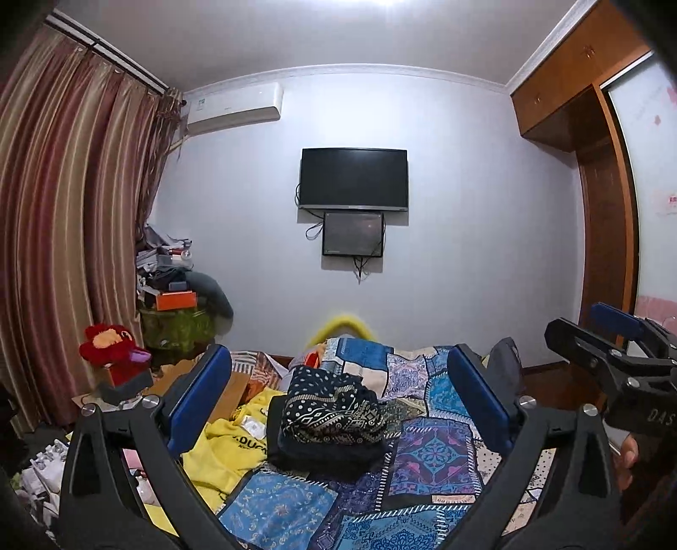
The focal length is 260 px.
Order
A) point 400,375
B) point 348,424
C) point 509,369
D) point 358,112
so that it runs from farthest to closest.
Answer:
point 358,112 → point 509,369 → point 400,375 → point 348,424

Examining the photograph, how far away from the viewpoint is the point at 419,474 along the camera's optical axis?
0.388 metres

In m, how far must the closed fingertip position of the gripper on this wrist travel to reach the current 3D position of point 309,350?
0.904

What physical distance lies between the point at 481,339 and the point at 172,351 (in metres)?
2.185

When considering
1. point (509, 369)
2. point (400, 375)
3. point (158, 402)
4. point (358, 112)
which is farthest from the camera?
point (358, 112)

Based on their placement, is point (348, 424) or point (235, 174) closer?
point (348, 424)

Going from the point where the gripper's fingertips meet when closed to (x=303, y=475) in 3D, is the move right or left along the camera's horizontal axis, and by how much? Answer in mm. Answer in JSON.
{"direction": "left", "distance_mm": 76}

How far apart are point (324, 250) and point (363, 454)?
1.334 metres

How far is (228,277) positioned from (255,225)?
0.429 meters

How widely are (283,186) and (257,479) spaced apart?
1693 millimetres

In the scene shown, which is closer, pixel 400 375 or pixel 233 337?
pixel 400 375

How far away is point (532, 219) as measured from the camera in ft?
5.244

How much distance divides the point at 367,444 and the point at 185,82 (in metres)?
2.685

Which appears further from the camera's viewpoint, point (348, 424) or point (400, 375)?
point (400, 375)

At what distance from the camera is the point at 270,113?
1620 millimetres

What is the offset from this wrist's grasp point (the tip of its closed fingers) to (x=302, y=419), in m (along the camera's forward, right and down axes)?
(0.292, -0.067, 0.235)

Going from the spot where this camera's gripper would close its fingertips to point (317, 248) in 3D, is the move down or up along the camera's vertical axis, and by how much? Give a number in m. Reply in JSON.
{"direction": "up", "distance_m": 0.195}

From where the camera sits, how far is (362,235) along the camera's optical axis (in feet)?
5.346

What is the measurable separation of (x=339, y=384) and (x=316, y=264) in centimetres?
121.8

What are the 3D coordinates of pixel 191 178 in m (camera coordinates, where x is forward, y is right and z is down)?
(1.758, -1.188, -0.764)

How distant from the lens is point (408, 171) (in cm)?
158.6

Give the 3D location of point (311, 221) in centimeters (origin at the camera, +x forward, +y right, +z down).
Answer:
(172.1, -18.7, -34.9)

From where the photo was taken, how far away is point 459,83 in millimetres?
1558

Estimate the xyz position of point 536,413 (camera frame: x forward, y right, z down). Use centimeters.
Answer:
(6.2, 7.0, 5.0)

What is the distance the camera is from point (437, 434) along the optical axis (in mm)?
507

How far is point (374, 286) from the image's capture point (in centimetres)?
172.1

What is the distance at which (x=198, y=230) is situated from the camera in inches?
70.02
